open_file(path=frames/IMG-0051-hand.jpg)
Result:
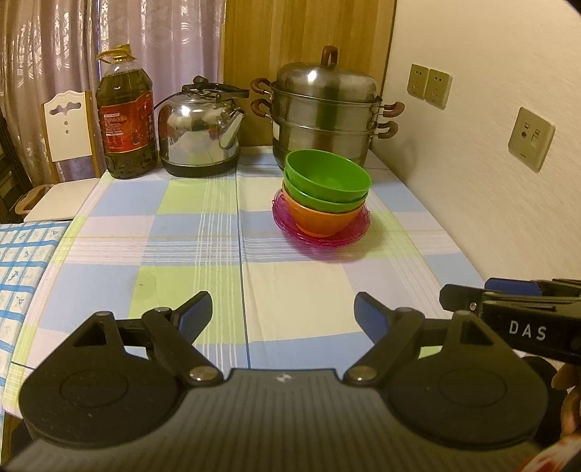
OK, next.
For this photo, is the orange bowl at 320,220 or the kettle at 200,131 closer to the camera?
orange bowl

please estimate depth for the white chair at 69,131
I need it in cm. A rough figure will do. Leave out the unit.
109

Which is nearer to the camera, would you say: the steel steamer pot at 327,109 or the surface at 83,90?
steel steamer pot at 327,109

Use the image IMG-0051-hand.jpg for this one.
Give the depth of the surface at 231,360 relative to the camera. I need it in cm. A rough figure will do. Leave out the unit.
31

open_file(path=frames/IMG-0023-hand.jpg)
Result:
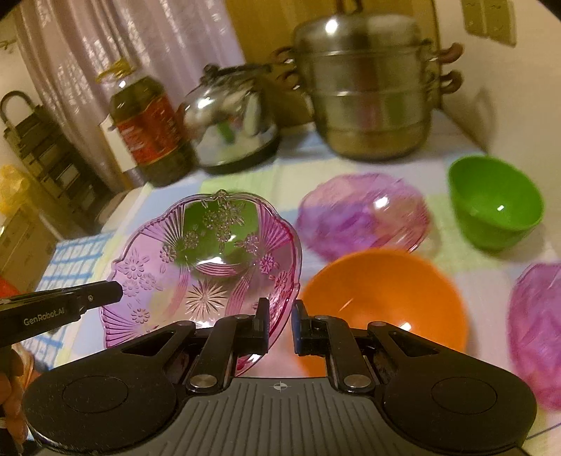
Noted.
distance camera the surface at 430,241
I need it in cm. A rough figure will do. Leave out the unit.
31

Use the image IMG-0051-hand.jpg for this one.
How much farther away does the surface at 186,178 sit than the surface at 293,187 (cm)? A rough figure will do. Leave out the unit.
23

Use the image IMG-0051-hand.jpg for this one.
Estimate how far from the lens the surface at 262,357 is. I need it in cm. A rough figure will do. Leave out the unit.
32

